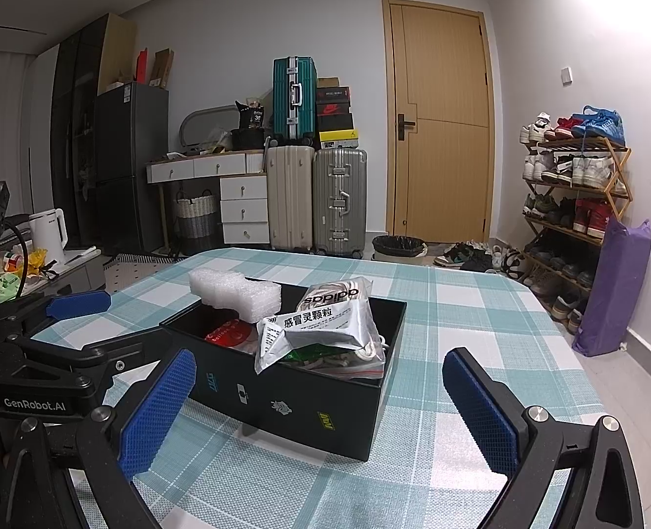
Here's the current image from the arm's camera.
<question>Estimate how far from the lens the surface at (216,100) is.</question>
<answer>I'd estimate 219.7 cm.</answer>
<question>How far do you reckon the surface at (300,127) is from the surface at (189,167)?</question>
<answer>roughly 84.4 cm</answer>
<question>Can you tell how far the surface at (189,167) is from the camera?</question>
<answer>That's 193.8 cm.</answer>
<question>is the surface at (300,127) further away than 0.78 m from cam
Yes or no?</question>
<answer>Yes</answer>
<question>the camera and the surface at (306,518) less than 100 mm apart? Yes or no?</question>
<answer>No</answer>
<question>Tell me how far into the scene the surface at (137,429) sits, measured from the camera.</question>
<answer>Roughly 5.4 cm from the viewpoint.</answer>
